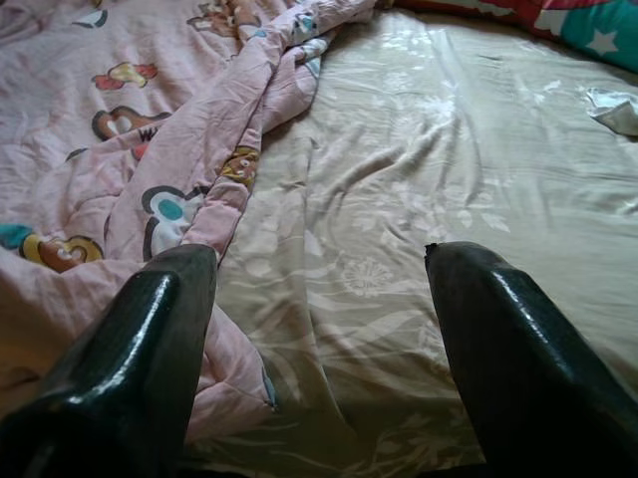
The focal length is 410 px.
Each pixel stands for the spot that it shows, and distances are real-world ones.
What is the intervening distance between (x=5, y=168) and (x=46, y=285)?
0.917 feet

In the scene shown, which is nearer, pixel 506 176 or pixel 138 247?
pixel 138 247

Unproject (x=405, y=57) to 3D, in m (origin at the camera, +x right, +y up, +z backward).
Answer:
(0.196, 0.397, -0.885)

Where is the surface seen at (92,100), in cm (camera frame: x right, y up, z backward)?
(-34.7, 20.9, -61.2)

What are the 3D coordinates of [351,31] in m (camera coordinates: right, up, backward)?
(0.082, 0.491, -0.954)

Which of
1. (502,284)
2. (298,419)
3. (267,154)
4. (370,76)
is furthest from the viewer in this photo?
(370,76)

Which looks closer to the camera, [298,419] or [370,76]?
[298,419]

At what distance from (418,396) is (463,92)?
63.2 cm

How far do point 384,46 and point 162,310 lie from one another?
97.9 centimetres

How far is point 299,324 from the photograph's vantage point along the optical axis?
0.403 m

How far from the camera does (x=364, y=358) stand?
15.70 inches

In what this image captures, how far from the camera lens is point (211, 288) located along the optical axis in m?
0.099

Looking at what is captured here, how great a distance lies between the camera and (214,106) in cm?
55.6

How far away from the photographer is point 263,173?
55.5 cm

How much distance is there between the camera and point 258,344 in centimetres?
39.2

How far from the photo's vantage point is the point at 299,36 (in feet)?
2.438

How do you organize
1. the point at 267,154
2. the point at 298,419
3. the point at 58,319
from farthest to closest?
the point at 267,154
the point at 298,419
the point at 58,319

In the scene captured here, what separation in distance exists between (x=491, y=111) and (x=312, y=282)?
1.797 feet

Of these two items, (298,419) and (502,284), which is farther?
(298,419)

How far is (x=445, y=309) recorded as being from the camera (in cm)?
9.1

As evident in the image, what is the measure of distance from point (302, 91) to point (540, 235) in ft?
1.401

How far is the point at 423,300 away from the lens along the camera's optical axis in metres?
0.443

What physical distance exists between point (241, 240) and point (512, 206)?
389 mm
